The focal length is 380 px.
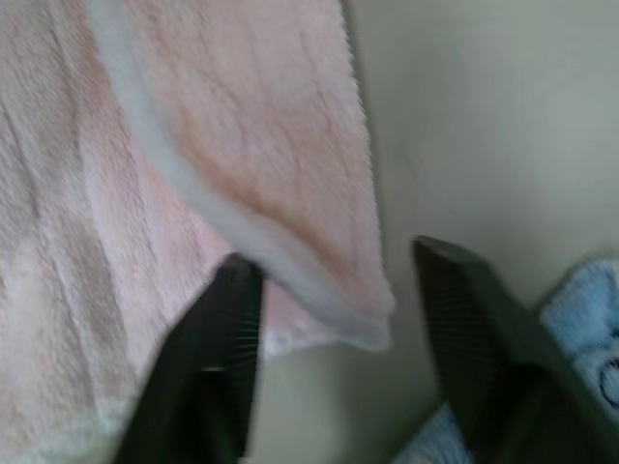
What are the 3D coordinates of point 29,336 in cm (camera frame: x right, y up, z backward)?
(-7.2, -2.8, -9.9)

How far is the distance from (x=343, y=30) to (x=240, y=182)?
0.053 metres

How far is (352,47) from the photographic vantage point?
0.366ft

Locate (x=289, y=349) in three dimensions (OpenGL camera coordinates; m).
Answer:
(-0.005, -0.035, -0.113)

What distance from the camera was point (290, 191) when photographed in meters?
0.107

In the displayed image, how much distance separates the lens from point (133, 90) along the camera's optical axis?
0.098 metres

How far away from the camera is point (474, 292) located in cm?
6.9

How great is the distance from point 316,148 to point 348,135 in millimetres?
11

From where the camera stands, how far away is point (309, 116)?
10.8cm

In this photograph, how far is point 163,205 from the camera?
0.339 feet

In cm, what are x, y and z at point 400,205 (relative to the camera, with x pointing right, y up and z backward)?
(3.0, 0.8, -12.0)

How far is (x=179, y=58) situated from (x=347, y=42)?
0.156 ft

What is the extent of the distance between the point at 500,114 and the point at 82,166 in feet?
0.429

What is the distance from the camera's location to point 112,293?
0.104 meters

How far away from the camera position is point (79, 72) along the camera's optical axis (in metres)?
0.096

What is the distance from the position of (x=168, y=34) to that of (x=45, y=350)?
0.088m

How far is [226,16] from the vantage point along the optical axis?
0.099 m

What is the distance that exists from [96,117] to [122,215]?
26 mm
